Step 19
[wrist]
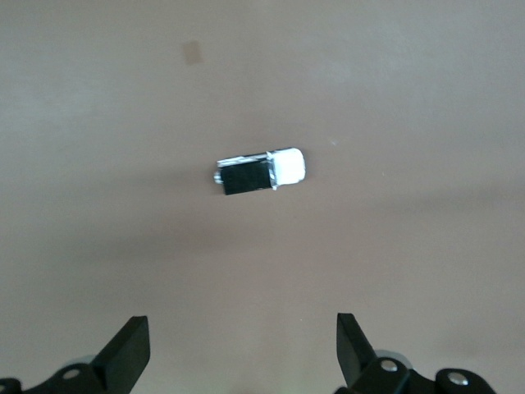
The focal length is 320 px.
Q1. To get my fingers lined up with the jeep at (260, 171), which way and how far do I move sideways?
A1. Right: 0.3 centimetres.

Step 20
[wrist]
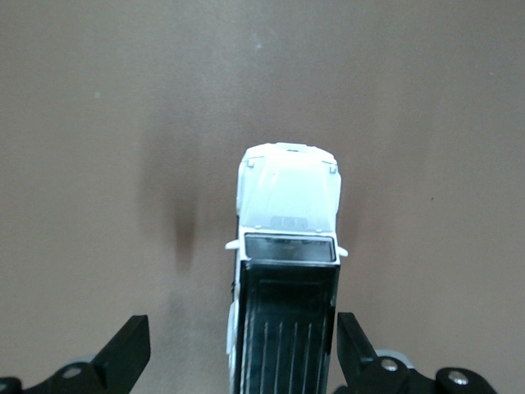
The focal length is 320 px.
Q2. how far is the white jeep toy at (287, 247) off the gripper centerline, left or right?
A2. Right: 2.0 centimetres.

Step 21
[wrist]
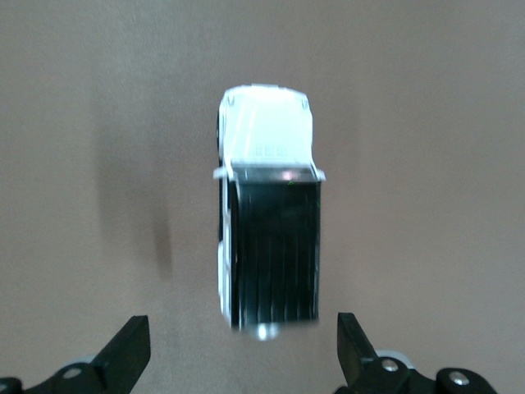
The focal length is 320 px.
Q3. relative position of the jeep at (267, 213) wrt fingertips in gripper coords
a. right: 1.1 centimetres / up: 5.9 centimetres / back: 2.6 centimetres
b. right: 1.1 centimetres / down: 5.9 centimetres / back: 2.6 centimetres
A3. a. right: 1.1 centimetres / up: 5.9 centimetres / back: 2.6 centimetres

